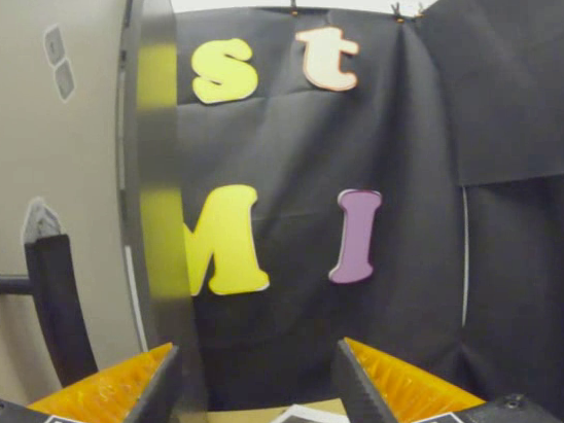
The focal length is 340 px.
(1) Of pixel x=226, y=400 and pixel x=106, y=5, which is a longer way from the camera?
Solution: Pixel x=226, y=400.
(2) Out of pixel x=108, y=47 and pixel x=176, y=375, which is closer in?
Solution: Pixel x=176, y=375.
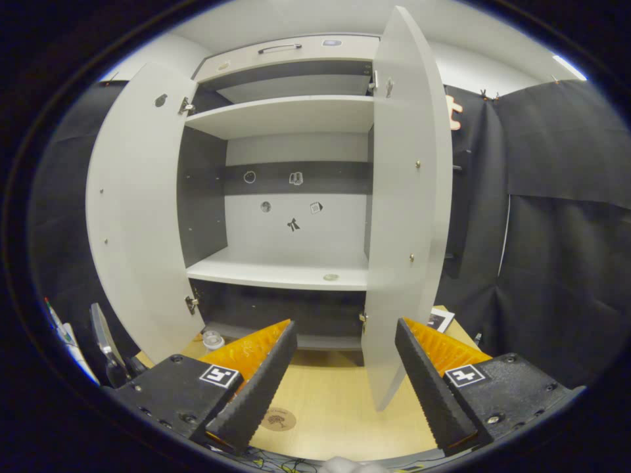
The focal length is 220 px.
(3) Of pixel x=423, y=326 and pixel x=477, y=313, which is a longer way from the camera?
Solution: Pixel x=477, y=313.
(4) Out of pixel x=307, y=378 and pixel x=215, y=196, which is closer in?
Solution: Pixel x=307, y=378.
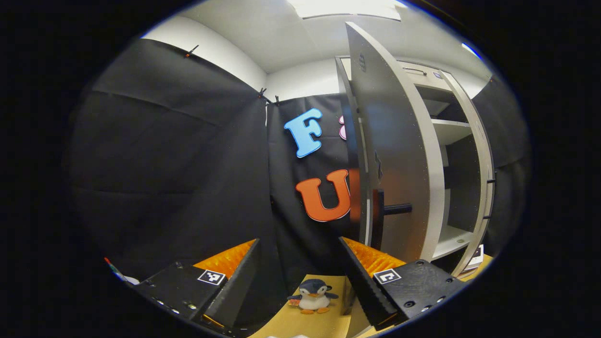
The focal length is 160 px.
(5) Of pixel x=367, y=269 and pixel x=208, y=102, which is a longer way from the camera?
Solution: Pixel x=208, y=102.
